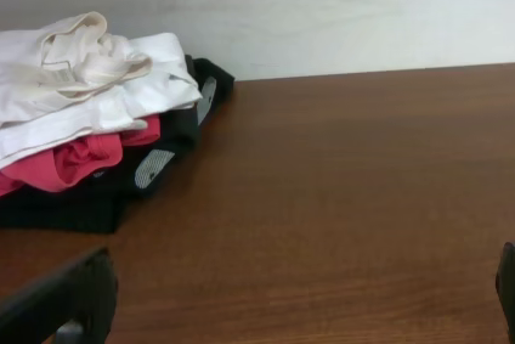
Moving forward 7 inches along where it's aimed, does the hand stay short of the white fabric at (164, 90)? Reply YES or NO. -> YES.
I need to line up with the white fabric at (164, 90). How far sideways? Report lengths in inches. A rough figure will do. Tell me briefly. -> 6 inches to the left, more or less.
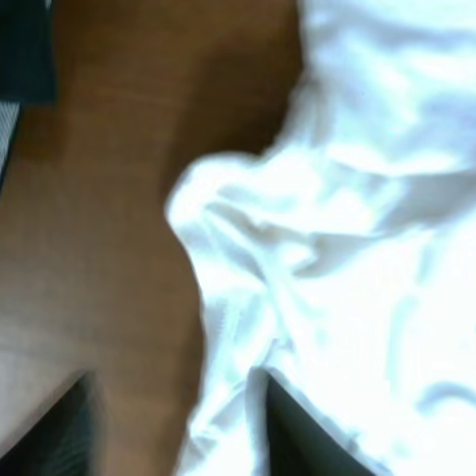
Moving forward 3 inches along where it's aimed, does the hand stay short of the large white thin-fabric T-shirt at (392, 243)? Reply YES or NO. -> YES.
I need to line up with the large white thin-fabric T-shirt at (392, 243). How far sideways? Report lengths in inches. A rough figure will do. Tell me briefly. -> 5 inches to the right, more or less.
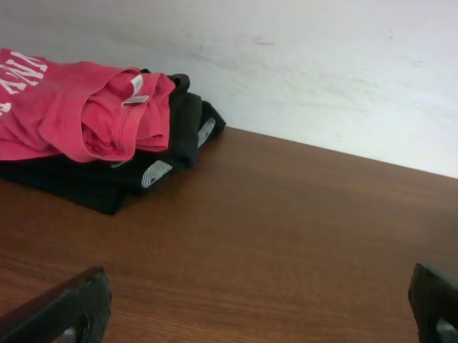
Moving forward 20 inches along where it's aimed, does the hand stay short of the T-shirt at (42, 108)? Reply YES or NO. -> NO.
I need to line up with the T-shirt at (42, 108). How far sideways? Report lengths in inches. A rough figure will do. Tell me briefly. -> 9 inches to the left, more or less.
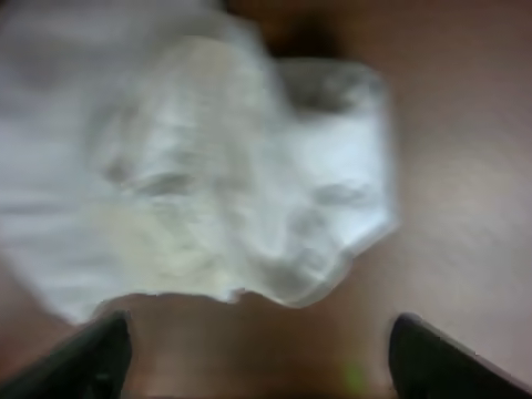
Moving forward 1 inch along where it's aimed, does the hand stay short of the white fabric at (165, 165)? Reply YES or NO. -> YES.
